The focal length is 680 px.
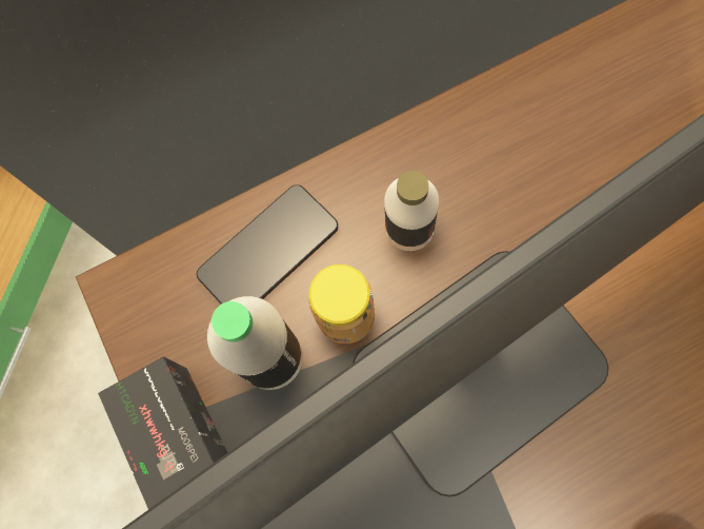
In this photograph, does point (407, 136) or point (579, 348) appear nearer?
point (579, 348)

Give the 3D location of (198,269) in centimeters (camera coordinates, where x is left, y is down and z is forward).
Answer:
(16.6, 0.5, 73.5)

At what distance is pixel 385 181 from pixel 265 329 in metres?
0.267

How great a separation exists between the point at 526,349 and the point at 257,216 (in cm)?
32.0

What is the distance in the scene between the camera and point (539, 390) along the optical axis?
67.4cm

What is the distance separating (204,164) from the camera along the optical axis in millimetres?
927

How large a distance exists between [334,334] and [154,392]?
174 millimetres

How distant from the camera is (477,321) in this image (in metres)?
0.263

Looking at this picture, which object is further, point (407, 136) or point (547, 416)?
point (407, 136)

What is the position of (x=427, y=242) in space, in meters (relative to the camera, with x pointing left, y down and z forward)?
(-0.082, -0.023, 0.733)

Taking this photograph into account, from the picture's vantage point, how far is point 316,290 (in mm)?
629

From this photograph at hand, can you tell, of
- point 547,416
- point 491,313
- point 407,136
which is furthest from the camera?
point 407,136

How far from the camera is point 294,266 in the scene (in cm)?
72.9

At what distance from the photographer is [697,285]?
0.706 metres

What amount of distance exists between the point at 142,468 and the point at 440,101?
501 millimetres

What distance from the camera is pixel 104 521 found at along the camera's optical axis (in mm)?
1389

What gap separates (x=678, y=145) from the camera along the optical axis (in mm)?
234
